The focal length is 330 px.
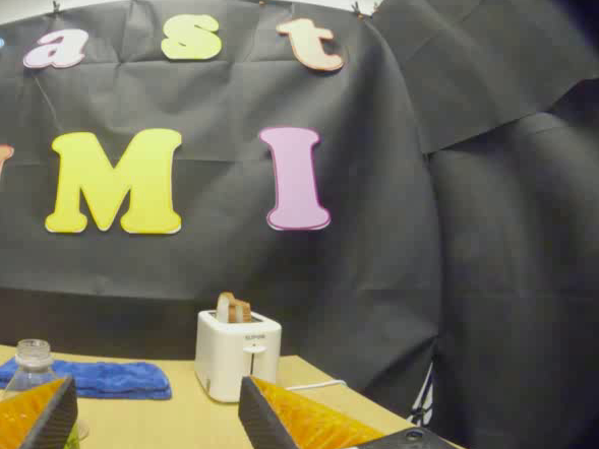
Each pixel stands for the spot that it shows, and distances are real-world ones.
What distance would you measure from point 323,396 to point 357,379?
27.2 centimetres

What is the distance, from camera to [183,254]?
28.06 inches

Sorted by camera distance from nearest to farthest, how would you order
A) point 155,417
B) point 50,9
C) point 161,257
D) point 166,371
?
point 155,417 < point 166,371 < point 161,257 < point 50,9

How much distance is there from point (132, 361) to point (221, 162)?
1.982 ft

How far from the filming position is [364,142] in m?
0.905

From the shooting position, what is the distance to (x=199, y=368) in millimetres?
583

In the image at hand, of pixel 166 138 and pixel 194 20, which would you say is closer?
pixel 166 138

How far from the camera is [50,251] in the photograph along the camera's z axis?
60.9cm

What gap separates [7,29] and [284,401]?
1620 millimetres

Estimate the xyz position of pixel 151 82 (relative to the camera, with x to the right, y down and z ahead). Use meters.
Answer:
(-0.395, -0.491, 0.815)

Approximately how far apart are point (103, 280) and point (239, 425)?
48.9 cm

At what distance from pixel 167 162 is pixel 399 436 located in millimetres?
807

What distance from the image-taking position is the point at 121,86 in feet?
2.572

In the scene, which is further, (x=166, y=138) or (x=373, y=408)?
(x=166, y=138)

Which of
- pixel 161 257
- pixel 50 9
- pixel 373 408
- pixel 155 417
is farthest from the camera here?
pixel 50 9

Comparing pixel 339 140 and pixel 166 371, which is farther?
pixel 339 140

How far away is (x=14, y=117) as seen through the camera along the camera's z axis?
0.653 m

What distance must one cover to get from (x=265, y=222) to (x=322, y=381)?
16.85 inches

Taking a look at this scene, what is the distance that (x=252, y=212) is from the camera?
77.9 cm

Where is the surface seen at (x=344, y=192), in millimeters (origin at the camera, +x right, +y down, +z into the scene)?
(121, -92, 849)

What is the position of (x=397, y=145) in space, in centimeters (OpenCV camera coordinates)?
(30.6, -25.2, 91.2)

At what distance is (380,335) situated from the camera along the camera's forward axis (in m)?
0.787

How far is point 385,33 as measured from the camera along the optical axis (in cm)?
108.7
